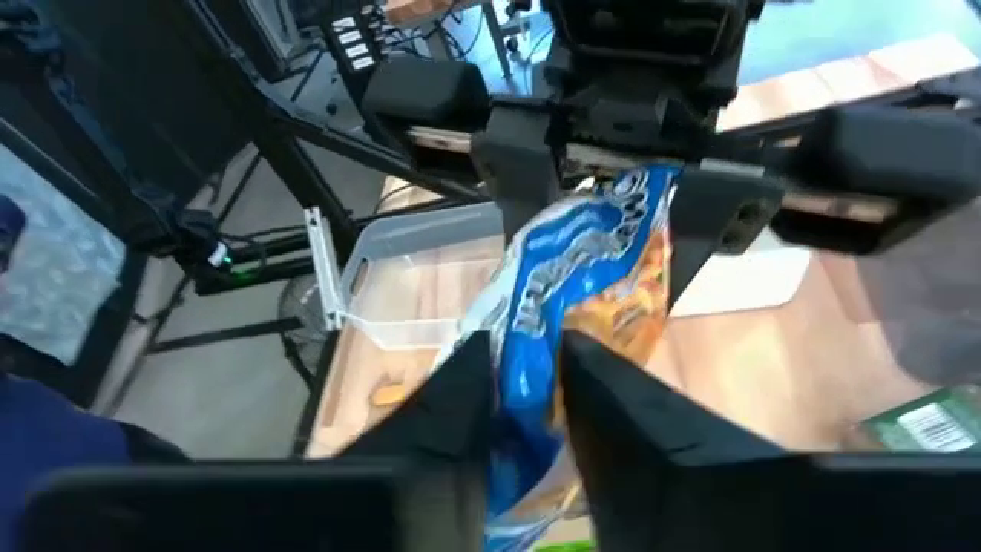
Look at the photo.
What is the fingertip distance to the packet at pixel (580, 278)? About 2.1 centimetres.
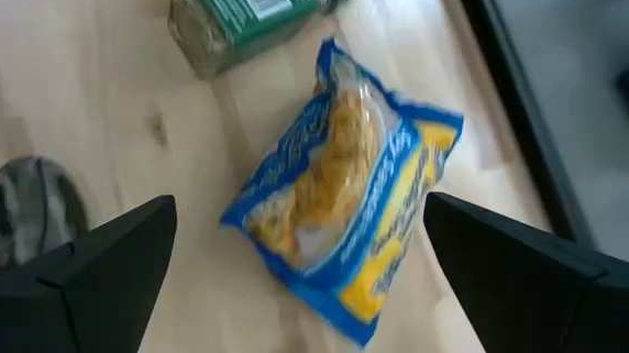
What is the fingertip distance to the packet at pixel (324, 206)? About 6.1 centimetres.
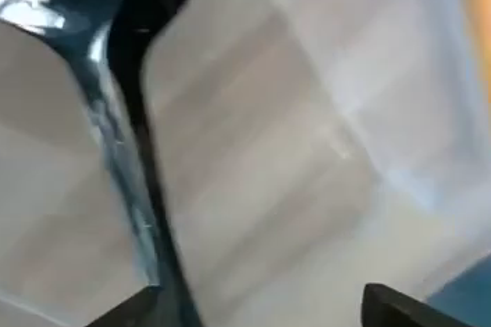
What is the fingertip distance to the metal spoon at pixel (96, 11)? About 7.6 centimetres.
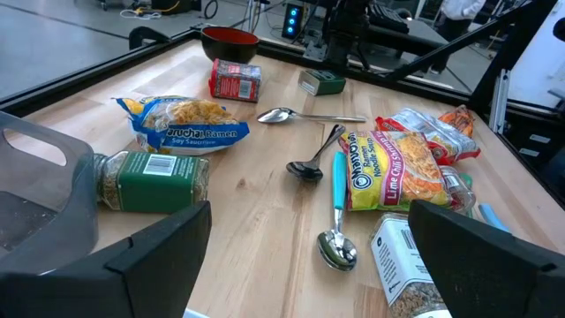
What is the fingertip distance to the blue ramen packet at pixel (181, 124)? About 25.4 centimetres.
